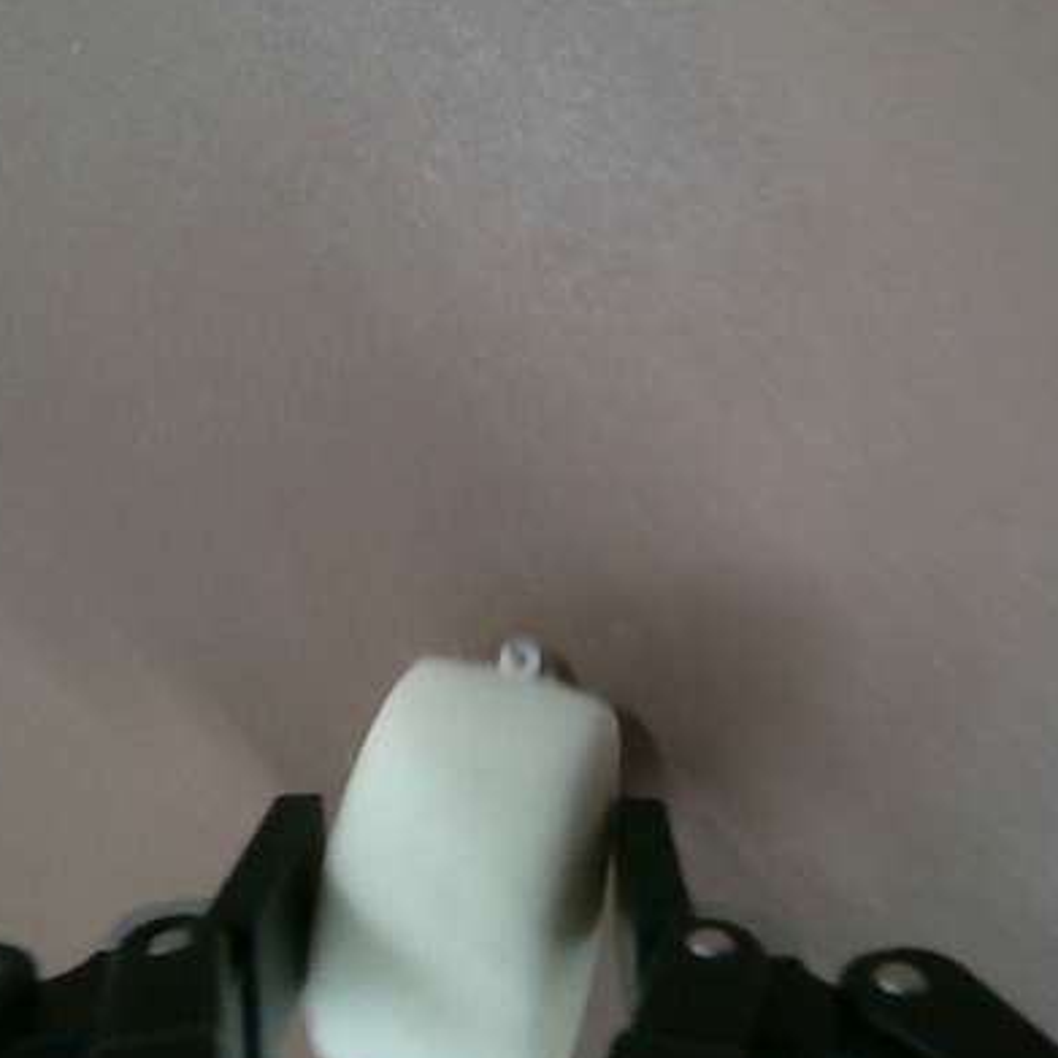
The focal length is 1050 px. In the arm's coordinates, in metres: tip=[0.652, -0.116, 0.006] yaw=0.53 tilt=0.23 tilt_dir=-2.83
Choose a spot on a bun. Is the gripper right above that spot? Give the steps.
Bun: at (472, 907)
Spot straight below the gripper: (464, 895)
Offset right in the picture ≈ 0.010 m
Offset up in the picture ≈ 0.013 m
Picture right, in the arm's axes = (cos(yaw), sin(yaw)) = (cos(0.53), sin(0.53)) = (0.863, 0.506)
Picture up, in the arm's axes = (-sin(yaw), cos(yaw)) = (-0.506, 0.863)
Move = offset right × picture right + offset up × picture up = 0.010 × (0.863, 0.506) + 0.013 × (-0.506, 0.863) = (0.002, 0.016) m
Goal = tip + move = (0.652, -0.116) + (0.002, 0.016) = (0.654, -0.100) m
Distance to move = √(0.002² + 0.016²) = 0.016 m
Lined up (within 0.02 m)? 0.016 < 0.02, so yes
